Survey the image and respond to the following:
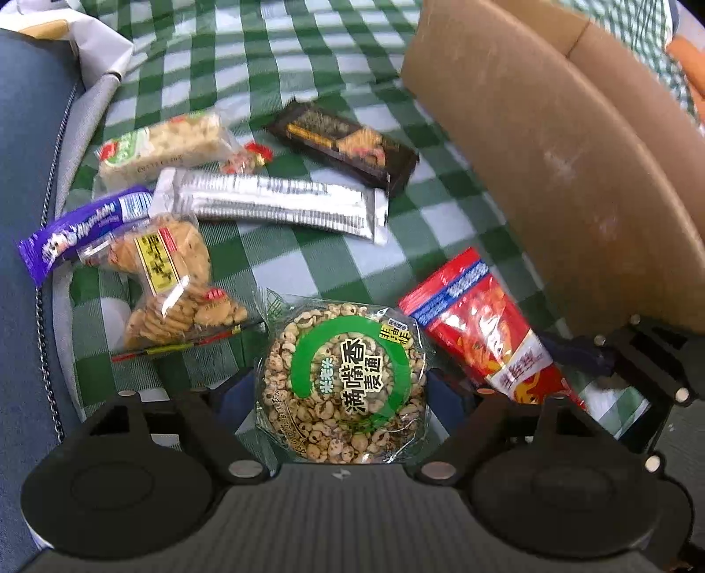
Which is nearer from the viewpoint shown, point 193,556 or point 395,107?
point 193,556

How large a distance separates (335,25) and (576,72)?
1.021ft

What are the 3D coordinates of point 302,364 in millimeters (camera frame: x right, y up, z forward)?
(-17, -28, 131)

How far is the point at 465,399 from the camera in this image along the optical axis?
3.86 inches

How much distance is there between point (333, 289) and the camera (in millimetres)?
200

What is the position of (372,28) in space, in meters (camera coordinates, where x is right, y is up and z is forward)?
(0.036, 0.331, 0.306)

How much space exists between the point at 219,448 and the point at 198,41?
0.408 meters

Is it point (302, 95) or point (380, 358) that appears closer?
point (380, 358)

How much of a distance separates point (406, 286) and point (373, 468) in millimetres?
154

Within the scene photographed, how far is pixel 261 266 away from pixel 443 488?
0.563 feet

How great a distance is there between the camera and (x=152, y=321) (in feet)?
0.478

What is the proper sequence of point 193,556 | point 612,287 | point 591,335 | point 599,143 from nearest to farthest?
point 193,556 < point 599,143 < point 612,287 < point 591,335

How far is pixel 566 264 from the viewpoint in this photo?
19.0 cm

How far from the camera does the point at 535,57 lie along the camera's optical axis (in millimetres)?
133

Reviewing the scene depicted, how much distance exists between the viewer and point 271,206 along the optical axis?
201 mm

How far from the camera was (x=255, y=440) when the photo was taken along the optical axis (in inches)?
6.48

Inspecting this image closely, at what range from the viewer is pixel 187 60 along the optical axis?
0.255m
